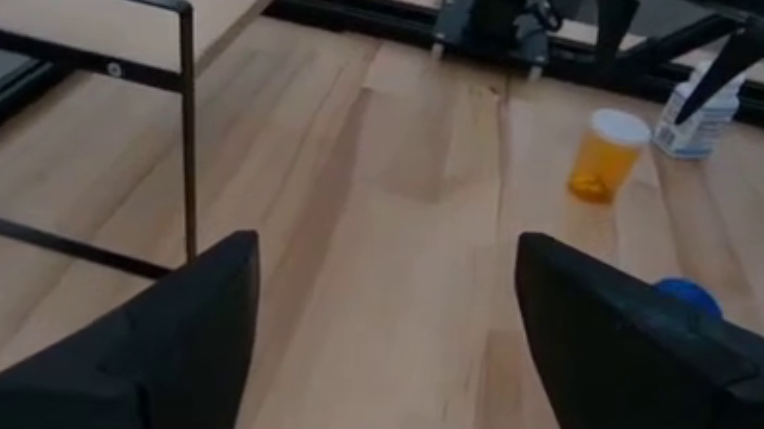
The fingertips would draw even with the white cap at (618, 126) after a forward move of 36.3 cm.
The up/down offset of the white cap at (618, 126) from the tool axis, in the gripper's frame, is 8.5 cm down.
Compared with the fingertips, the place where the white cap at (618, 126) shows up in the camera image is higher.
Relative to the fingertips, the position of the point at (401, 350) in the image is lower.
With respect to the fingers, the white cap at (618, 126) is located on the right.
